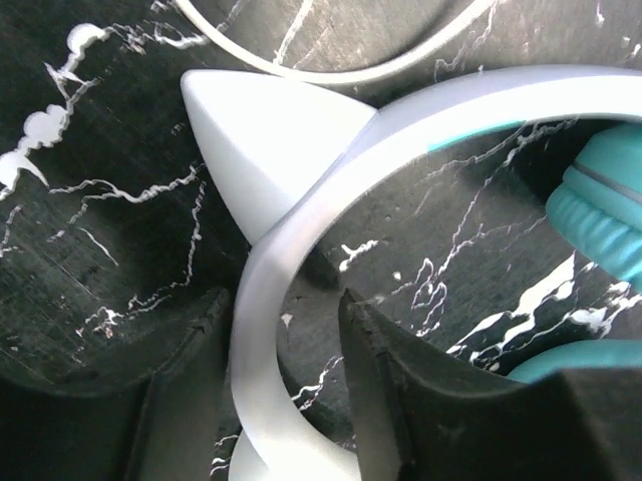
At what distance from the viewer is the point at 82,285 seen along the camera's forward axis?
135 mm

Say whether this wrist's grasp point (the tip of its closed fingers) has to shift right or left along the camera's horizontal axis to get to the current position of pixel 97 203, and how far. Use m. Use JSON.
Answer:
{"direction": "left", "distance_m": 0.053}

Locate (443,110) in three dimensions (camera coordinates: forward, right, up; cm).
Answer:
(9.8, 2.7, 2.9)

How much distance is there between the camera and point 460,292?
17.0 cm

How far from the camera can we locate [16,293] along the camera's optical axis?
13.1 centimetres

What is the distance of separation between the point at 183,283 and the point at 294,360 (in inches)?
2.14

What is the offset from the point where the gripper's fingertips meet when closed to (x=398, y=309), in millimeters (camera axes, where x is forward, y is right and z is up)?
(19, 43, -7)

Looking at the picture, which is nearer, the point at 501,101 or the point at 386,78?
the point at 501,101

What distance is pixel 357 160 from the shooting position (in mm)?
103

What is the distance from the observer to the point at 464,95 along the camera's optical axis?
101 millimetres

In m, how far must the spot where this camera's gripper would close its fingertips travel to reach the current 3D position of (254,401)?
0.035

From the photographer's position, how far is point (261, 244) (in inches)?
4.77

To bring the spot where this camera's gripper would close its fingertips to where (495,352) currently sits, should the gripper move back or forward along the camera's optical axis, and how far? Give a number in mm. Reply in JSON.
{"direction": "forward", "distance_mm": 40}

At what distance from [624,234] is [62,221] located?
0.155m

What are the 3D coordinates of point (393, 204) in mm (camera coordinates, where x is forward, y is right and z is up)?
(146, 24, 12)

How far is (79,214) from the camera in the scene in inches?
4.91

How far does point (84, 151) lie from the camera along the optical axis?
11.7cm

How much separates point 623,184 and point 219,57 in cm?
11.2

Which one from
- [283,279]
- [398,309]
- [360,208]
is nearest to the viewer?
[283,279]

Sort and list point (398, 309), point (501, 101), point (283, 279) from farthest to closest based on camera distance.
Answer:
point (398, 309)
point (283, 279)
point (501, 101)

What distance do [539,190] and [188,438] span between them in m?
0.138

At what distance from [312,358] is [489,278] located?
2.92 inches

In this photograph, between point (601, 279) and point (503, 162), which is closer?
point (503, 162)

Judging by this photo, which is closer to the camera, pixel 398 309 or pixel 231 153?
pixel 231 153

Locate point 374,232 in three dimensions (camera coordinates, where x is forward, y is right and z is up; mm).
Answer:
(150, 18, 3)

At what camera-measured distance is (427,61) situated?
0.419 ft

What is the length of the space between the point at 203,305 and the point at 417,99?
0.259ft
